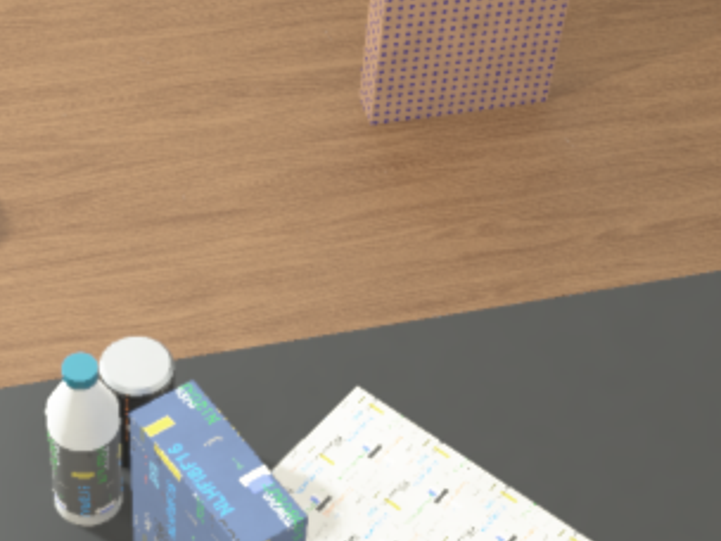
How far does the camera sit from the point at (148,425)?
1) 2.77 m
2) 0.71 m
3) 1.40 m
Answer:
3
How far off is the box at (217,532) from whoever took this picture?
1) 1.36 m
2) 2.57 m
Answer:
1
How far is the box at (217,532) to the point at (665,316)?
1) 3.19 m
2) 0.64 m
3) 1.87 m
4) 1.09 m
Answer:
2
